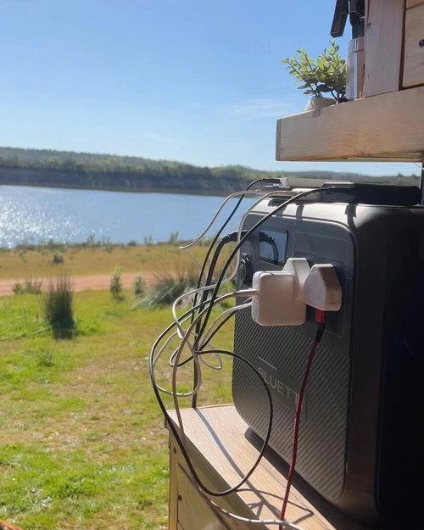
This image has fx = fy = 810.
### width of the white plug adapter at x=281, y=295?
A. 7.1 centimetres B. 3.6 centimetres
A.

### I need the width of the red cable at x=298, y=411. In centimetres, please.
0.4 centimetres

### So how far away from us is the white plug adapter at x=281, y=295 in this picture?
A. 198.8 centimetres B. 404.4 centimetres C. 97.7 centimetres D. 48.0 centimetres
C.

